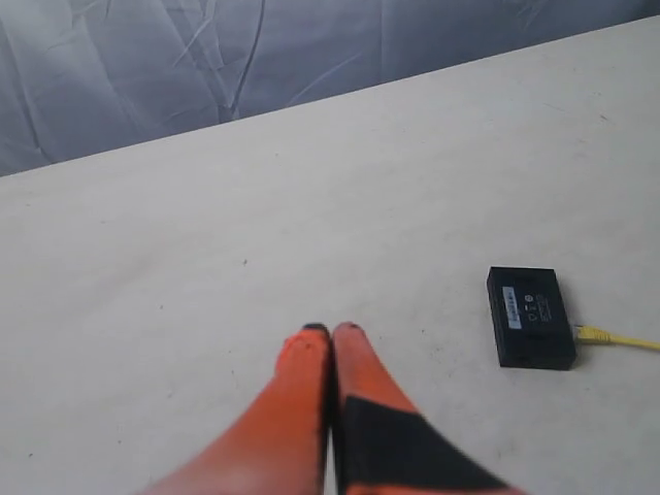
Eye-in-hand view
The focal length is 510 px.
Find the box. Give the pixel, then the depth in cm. (528,315), 40.5 cm
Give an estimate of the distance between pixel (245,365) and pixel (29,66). 49.7 cm.
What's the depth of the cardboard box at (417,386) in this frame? Not in the image.
